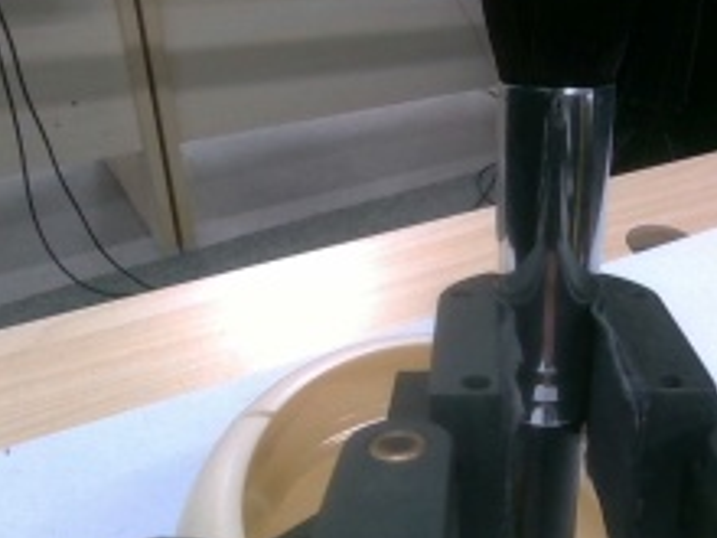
the brush @ (552, 194) ↔ the cream cup @ (275, 451) distance = 0.09 m
point (8, 458) depth (from camera) = 0.26 m
depth reading for the brush @ (552, 194) = 0.08 m
nearer the camera, point (366, 197) or the cream cup @ (275, 451) = the cream cup @ (275, 451)
